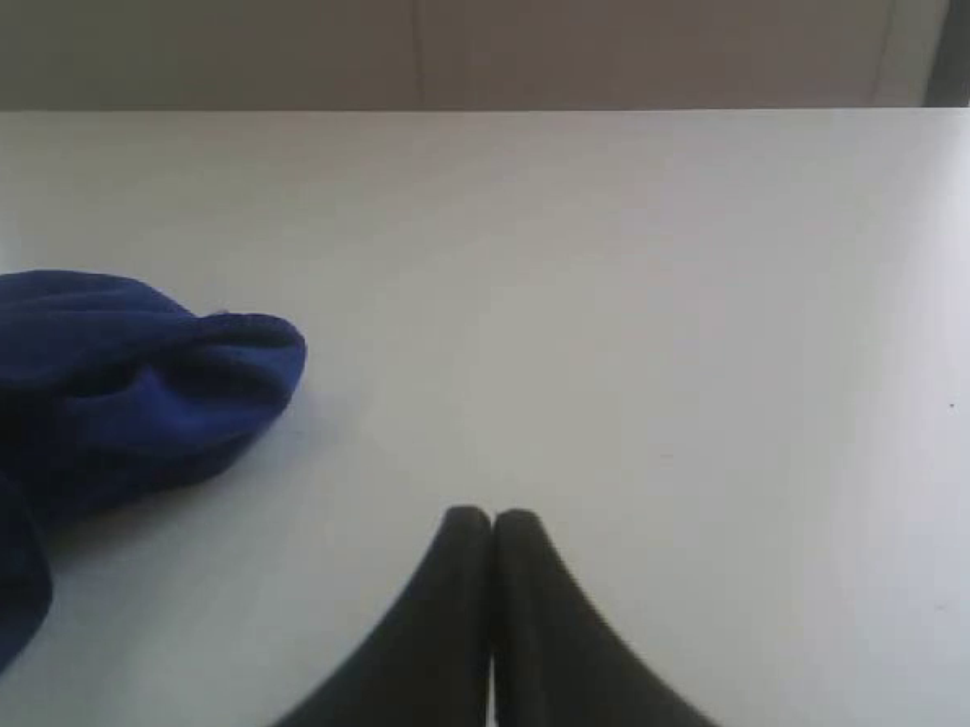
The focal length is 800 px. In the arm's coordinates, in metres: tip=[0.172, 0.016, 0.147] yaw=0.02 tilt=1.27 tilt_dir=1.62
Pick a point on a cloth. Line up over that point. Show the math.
Cloth: at (101, 351)
Where the gripper would land: below the image
Offset right in the image ≈ -0.141 m
Offset up in the image ≈ 0.153 m
Image right, in the arm's axes = (cos(yaw), sin(yaw)) = (cos(0.02), sin(0.02)) = (1.000, 0.020)
Image up, in the arm's axes = (-sin(yaw), cos(yaw)) = (-0.020, 1.000)
Move = offset right · image right + offset up · image up = -0.141 · (1.000, 0.020) + 0.153 · (-0.020, 1.000) = (-0.144, 0.150) m
New position = tip + move = (0.172, 0.016) + (-0.144, 0.150) = (0.028, 0.166) m
Length of the move = √((-0.144)² + 0.150²) = 0.208 m
Lined up before the move (within 0.02 m)? 0.208 ≥ 0.02, so no
